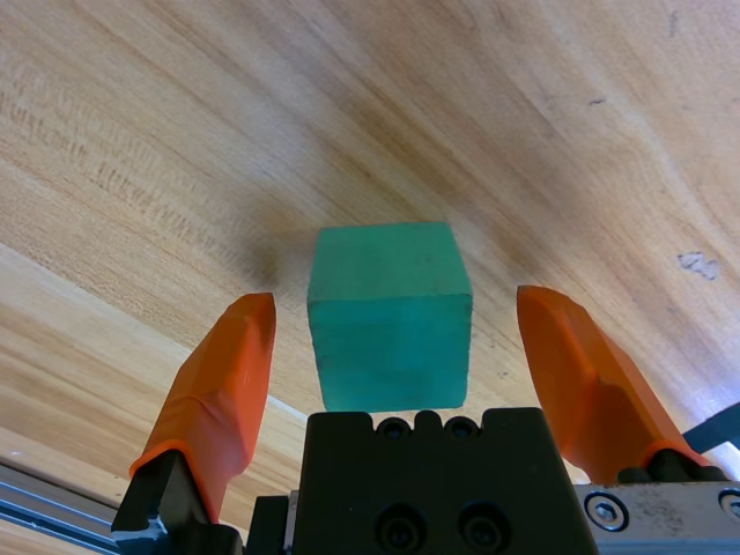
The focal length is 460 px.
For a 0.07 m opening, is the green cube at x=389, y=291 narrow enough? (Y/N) Y
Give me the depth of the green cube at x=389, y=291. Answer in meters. 0.112 m
